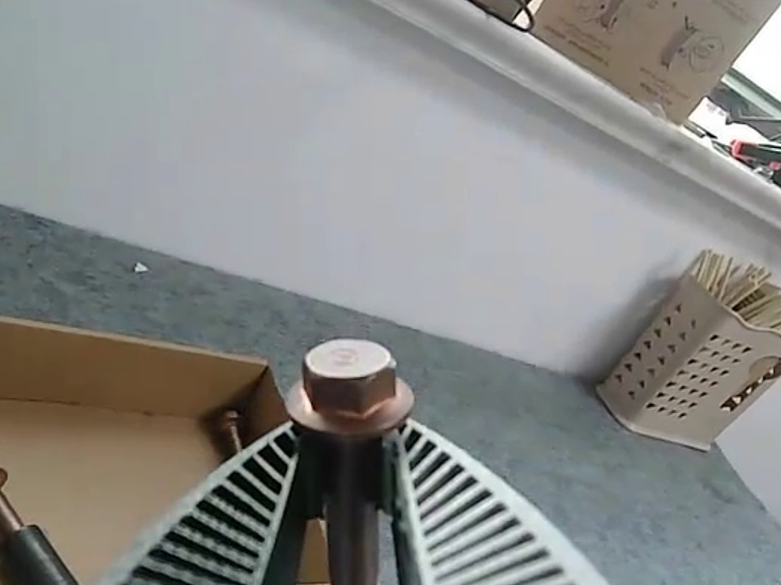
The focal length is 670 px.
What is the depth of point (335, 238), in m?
0.555
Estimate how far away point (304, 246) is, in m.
0.552
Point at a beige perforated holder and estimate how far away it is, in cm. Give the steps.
Pixel: (702, 365)
Edges: (651, 434), (741, 319)
Size in pixels = √((741 - 651)² + (434 - 319)²) = 146 px
Actual size ≈ 14.8 cm
Depth = focal length · actual size / size in pixels = 670 · 14.8 / 146 = 67.9 cm
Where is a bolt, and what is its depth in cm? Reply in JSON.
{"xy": [350, 404], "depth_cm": 10.6}
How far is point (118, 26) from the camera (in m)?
0.423
